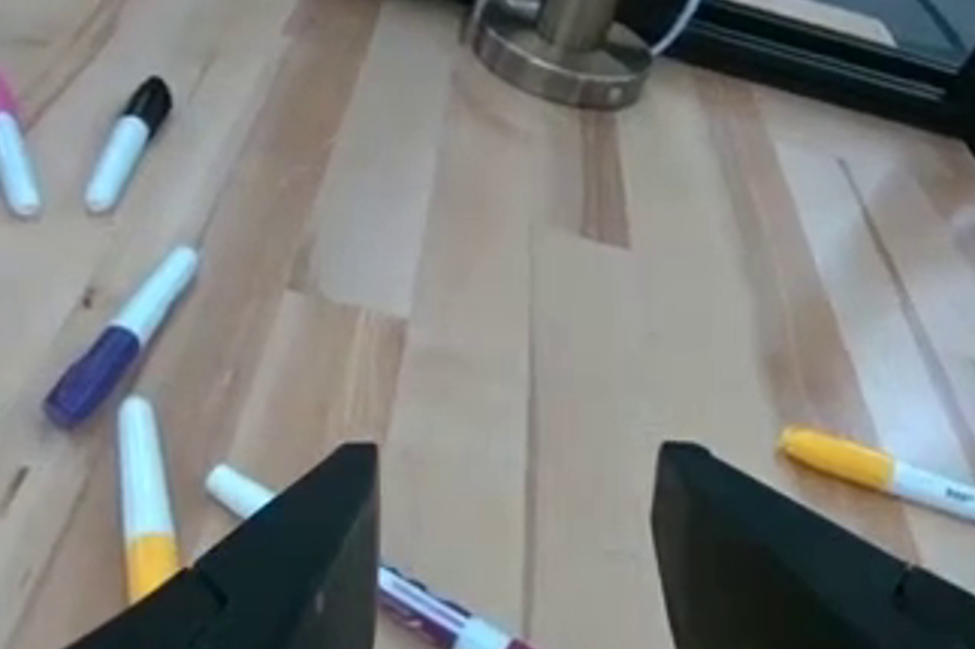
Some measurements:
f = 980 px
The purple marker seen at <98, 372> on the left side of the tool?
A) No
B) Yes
B
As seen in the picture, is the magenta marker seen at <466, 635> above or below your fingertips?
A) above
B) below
B
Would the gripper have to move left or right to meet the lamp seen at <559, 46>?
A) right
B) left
A
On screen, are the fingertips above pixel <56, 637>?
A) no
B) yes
B
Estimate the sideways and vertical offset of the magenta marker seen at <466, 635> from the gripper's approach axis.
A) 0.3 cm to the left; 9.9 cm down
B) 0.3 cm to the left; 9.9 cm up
A
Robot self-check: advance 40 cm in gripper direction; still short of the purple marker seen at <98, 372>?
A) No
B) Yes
A
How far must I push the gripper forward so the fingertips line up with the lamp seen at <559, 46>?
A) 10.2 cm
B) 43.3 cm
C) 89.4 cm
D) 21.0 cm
B
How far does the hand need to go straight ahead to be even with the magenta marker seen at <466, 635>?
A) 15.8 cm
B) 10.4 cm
B
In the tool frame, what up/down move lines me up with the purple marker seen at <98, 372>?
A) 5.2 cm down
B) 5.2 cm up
A
